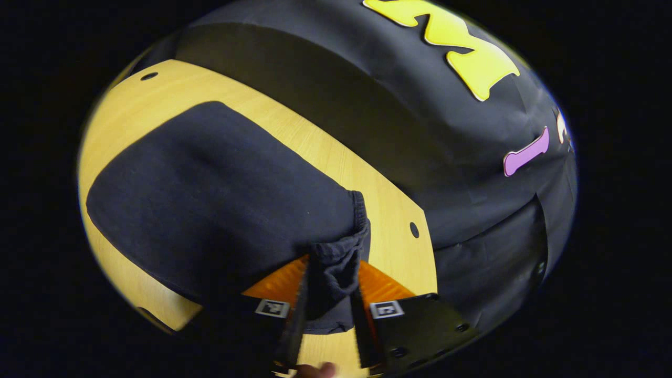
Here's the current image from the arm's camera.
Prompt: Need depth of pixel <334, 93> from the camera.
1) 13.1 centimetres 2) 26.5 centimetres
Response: 2

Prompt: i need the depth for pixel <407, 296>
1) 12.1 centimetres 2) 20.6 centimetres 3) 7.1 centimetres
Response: 3

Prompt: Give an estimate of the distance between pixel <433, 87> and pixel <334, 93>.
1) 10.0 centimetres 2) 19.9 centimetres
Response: 2

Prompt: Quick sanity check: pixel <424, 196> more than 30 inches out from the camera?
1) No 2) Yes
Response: 1

